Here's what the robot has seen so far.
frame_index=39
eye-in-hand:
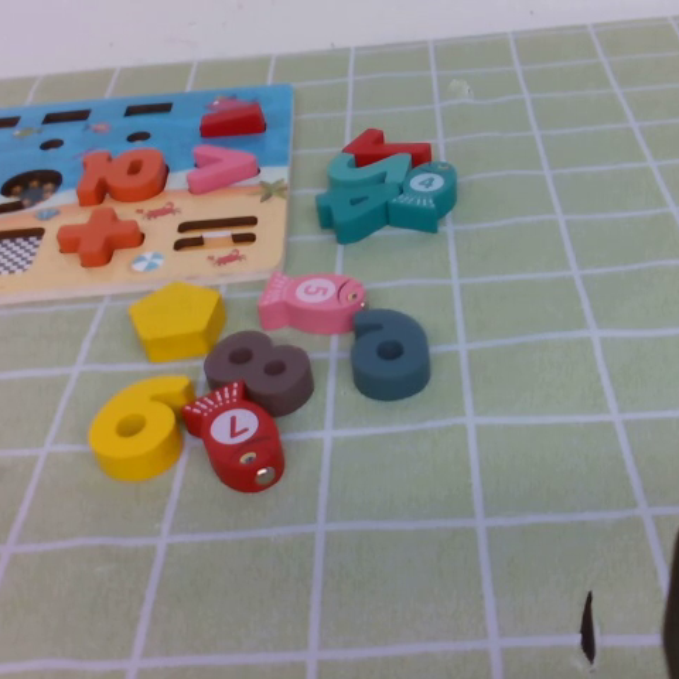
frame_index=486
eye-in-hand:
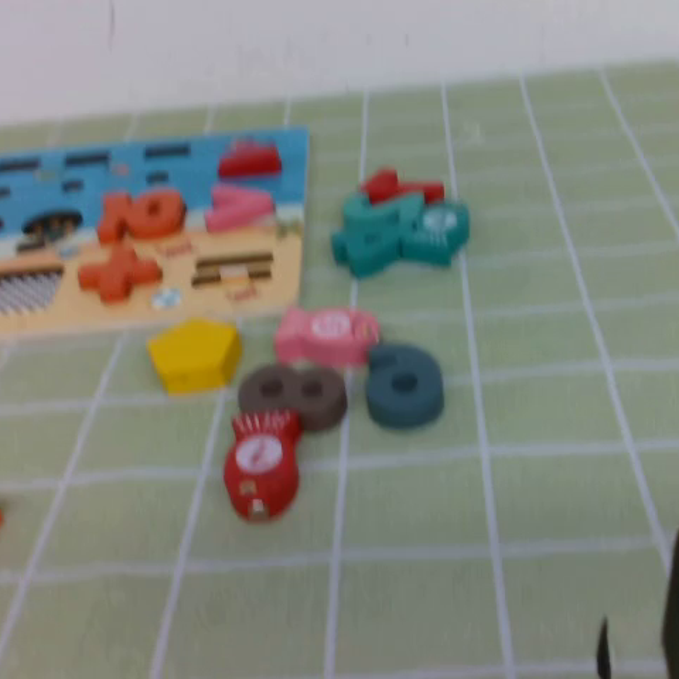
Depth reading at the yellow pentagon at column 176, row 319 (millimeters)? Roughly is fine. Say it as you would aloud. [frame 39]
three hundred sixteen millimetres
